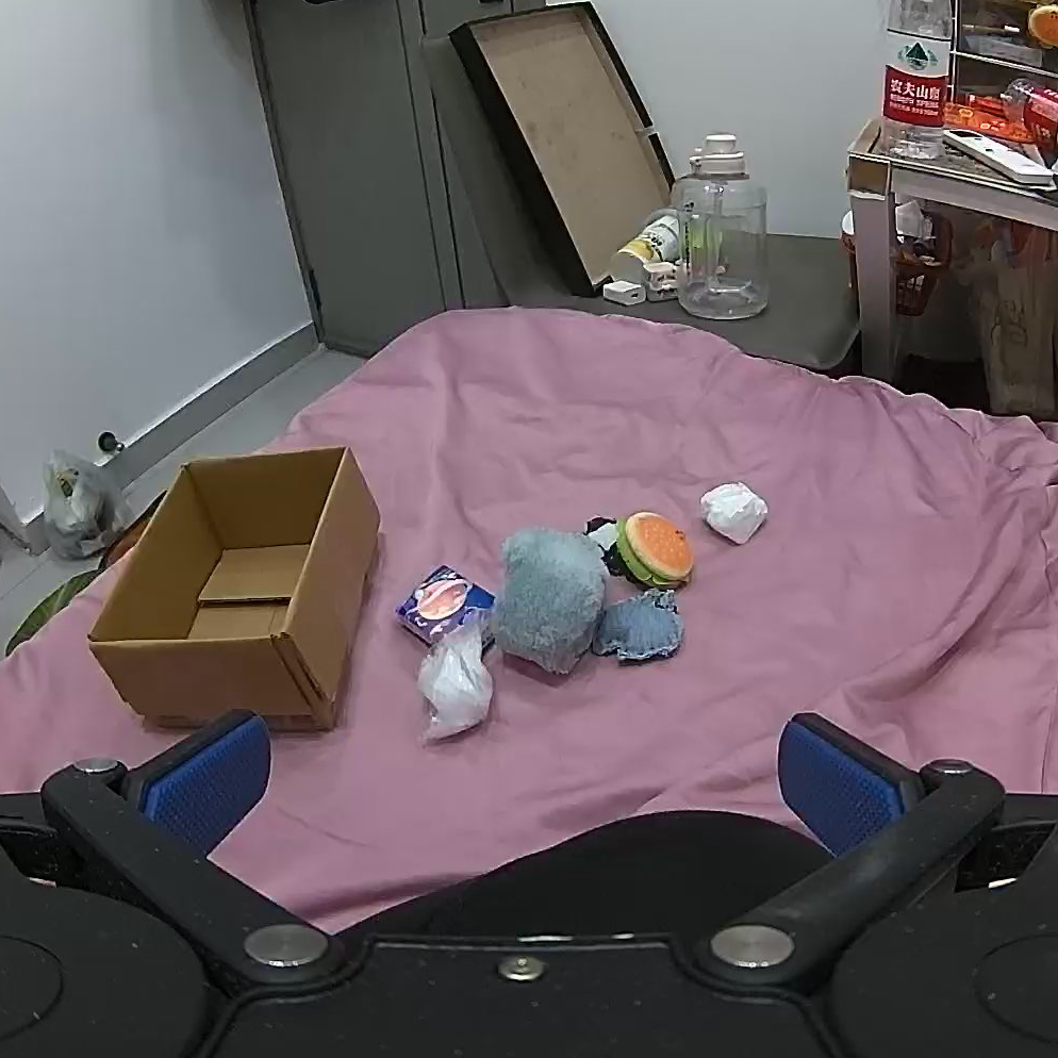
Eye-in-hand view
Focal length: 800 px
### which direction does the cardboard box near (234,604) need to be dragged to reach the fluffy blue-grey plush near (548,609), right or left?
right

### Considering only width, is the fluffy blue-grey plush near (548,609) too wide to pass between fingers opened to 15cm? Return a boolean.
false

